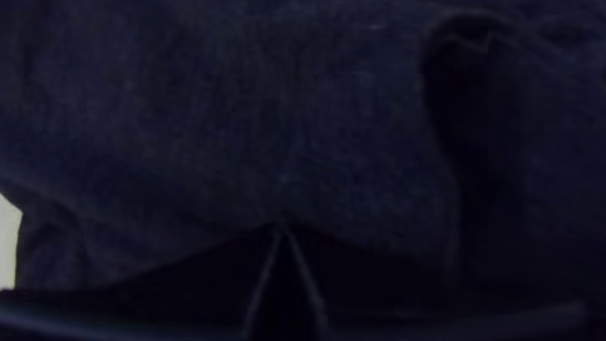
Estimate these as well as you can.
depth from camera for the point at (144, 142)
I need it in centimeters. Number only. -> 11.5
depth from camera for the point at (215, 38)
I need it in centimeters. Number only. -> 10.8
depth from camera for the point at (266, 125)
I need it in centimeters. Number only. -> 10.4
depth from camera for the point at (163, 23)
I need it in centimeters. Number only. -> 11.3
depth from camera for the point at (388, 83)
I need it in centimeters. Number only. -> 9.5
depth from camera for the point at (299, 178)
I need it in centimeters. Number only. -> 10.0
